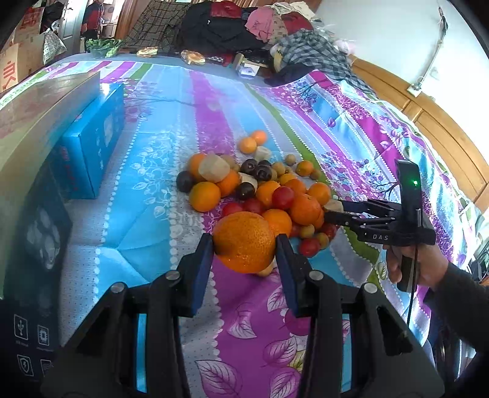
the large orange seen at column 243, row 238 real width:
3.7 centimetres
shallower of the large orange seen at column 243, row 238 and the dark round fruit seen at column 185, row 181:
The large orange
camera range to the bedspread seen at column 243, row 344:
13.1 centimetres
